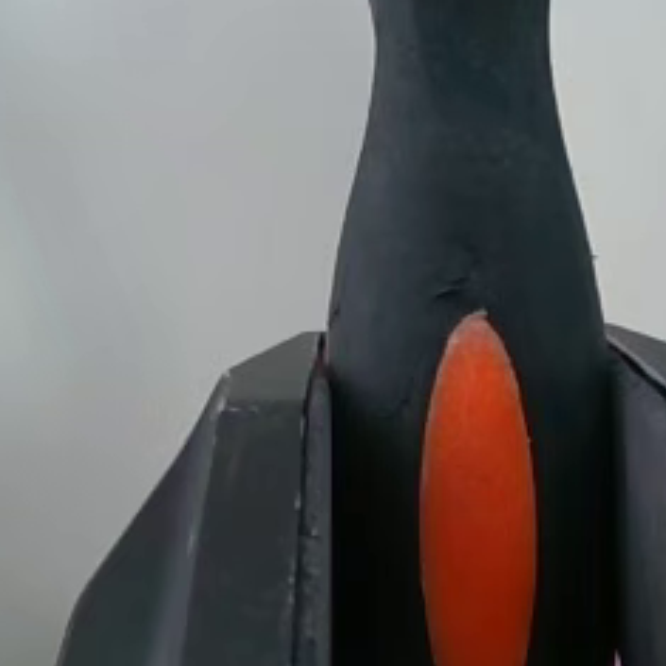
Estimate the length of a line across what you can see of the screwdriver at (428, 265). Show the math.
Physical span ≈ 1.8 cm
Opposite edges: (339, 267), (591, 262)
Span in pixels = √((591 − 339)² + (267 − 262)²) = 252 px
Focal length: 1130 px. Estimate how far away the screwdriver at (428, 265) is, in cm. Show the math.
Depth = focal length × physical span / span in pixels = 1130 × 1.8 / 252 = 8.1 cm
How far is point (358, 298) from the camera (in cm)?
8.1
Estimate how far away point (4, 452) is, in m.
0.112
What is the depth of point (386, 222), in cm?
8.1
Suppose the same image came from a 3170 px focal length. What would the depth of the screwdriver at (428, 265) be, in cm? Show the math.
Depth = focal length × physical span / span in pixels = 3170 × 1.8 / 252 = 22.6 cm
